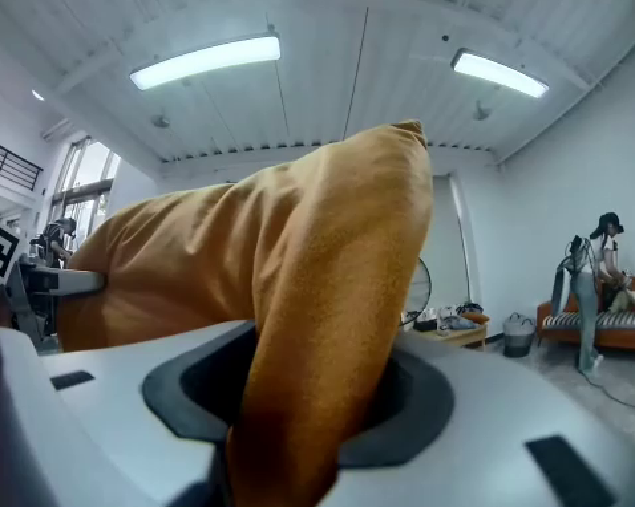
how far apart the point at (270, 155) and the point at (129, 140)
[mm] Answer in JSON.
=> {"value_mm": 1988}
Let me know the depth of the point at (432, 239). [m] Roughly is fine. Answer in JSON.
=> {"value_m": 2.72}
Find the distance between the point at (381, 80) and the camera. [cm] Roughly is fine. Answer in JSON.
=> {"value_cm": 147}
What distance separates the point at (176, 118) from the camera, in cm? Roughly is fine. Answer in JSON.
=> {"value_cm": 165}
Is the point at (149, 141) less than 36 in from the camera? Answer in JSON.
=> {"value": false}
